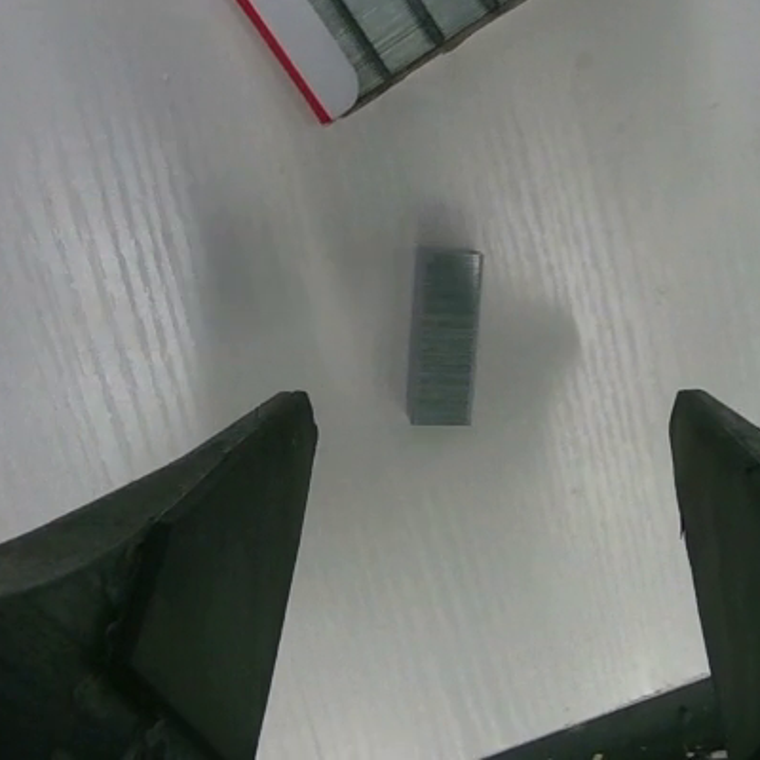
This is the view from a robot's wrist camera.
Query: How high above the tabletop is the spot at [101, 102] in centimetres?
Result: 0.0 centimeters.
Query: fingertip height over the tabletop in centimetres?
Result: 2.8 centimeters.
